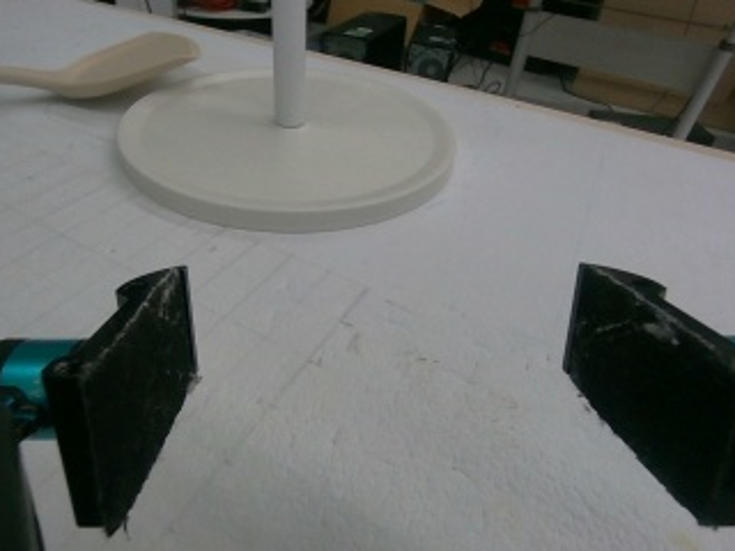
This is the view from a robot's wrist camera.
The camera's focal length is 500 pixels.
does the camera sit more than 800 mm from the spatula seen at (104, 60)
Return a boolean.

false

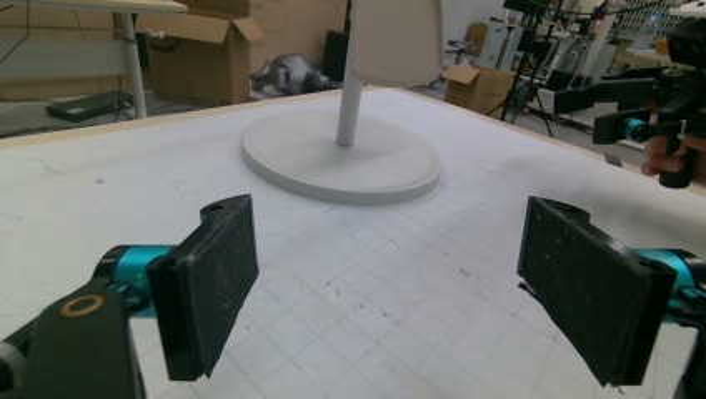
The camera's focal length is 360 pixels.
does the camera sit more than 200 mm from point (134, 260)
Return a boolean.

false

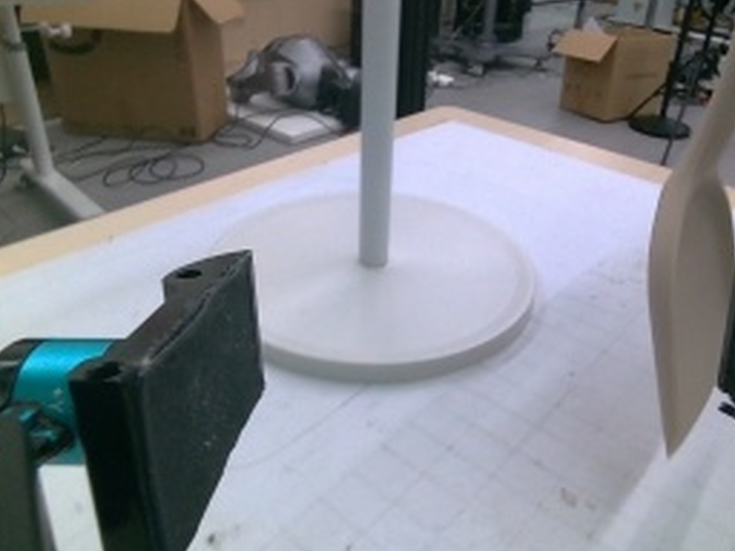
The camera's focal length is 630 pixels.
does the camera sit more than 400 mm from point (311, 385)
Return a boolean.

false

